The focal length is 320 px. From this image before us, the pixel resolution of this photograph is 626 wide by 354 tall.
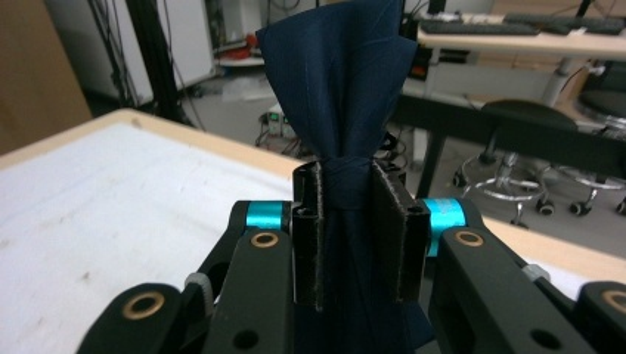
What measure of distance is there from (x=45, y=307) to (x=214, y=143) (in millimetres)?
349

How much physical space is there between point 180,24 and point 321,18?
238.9 cm

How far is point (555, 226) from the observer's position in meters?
1.269

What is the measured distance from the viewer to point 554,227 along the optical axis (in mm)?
1259

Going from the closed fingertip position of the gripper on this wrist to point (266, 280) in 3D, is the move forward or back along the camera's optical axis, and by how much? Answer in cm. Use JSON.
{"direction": "back", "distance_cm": 5.5}

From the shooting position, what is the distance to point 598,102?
1215 mm

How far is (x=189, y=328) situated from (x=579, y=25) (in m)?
1.783

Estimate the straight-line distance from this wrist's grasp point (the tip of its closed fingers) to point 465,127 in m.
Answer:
0.139

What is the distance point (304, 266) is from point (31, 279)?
38.6 cm

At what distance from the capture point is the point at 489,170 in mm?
1532

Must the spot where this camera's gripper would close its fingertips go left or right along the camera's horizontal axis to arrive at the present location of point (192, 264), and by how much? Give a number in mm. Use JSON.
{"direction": "left", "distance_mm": 137}

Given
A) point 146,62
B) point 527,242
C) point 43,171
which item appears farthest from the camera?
point 146,62

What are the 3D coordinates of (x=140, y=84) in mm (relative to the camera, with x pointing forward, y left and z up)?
(1855, 996, 534)

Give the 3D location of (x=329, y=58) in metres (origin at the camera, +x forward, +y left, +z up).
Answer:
(0.104, -0.006, 0.038)

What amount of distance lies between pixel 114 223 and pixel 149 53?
1.078 metres

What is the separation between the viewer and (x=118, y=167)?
1.628 feet

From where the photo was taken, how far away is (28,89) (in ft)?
4.877

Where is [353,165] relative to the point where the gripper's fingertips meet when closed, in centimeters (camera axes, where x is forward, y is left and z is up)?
(-0.8, -0.4, 1.0)

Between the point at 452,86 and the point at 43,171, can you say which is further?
the point at 452,86

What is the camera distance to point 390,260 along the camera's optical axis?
8.6cm

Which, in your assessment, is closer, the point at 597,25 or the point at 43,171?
the point at 43,171

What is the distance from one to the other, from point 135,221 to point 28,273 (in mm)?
109

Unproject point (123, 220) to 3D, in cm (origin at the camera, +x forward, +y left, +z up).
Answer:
(39.8, 23.6, -5.5)

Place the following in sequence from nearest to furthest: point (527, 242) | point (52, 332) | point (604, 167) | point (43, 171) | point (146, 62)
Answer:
point (604, 167) < point (52, 332) < point (527, 242) < point (43, 171) < point (146, 62)

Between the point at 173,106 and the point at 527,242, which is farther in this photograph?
the point at 173,106

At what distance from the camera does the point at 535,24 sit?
1329 mm

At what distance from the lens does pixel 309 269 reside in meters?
0.081
